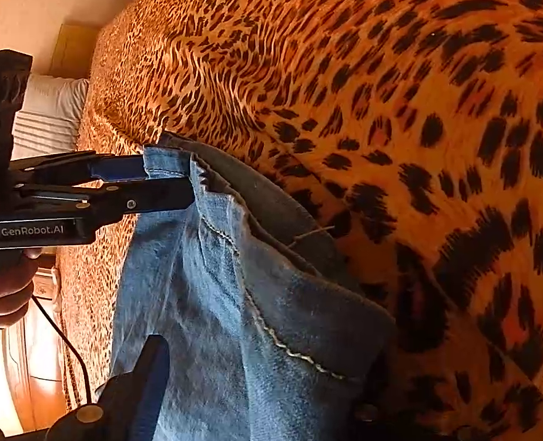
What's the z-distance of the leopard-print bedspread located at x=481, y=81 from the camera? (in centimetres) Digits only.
7.7
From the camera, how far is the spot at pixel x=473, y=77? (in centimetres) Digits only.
7.9
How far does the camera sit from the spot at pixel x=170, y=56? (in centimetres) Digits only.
30.0
